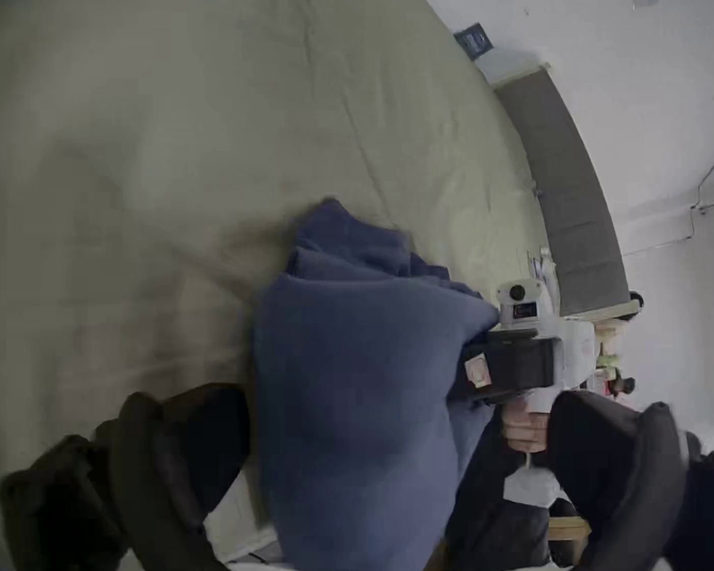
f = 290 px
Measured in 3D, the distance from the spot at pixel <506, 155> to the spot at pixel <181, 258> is 88 centimeters.
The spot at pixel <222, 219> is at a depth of 11 centimeters.
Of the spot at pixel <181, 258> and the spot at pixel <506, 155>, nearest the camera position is the spot at pixel <181, 258>.
